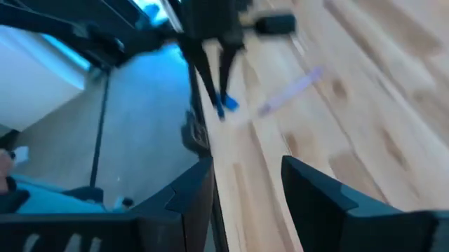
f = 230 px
How distant is the pink pencil from the gripper fingertips in centimetres? Tell me briefly. Distance from the fingertips to the pink pencil: 33.7 centimeters.
